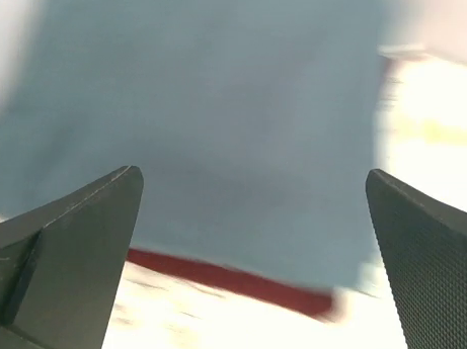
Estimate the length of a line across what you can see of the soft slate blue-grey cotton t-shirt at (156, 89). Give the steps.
True span ≈ 22.3 cm
Edge pixels: (22, 61), (373, 135)
Span in the image = √((373 - 22)² + (135 - 61)²) = 359 px
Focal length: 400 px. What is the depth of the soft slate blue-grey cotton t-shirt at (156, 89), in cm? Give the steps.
Depth = focal length × true span / span in the image = 400 × 22.3 / 359 = 24.8 cm
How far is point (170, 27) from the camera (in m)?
0.262
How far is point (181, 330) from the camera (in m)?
0.287
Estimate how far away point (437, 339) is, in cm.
9.1
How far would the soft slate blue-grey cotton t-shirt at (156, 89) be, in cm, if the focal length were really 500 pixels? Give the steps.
Depth = focal length × true span / span in the image = 500 × 22.3 / 359 = 31.1 cm
